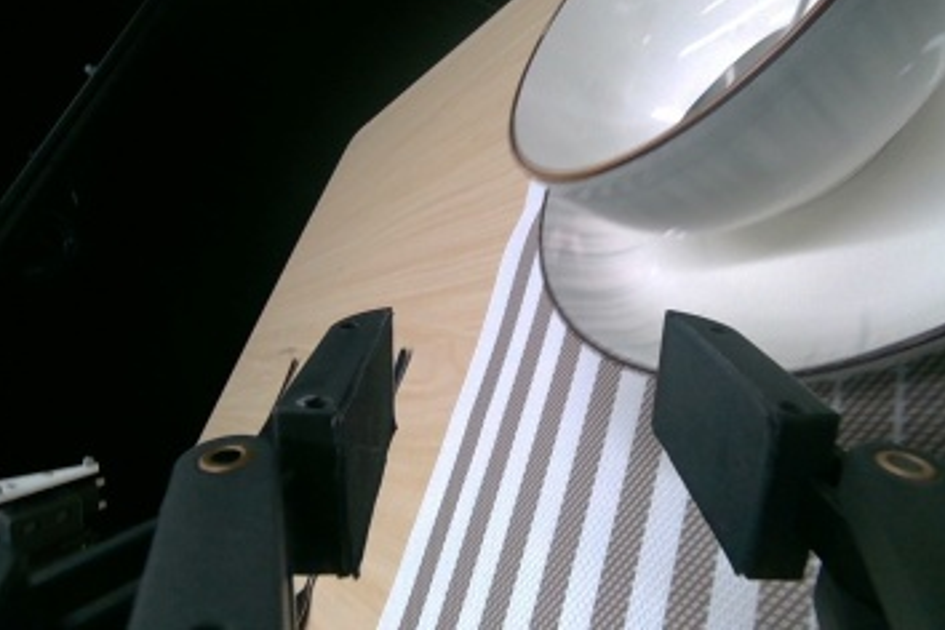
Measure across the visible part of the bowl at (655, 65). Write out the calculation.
Real span ≈ 10.2 cm
Edges: (511, 112), (914, 112)
Apparent span = 914 - 511 = 403 px
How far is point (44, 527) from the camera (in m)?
0.39
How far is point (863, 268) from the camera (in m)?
0.14
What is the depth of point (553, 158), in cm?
17.2
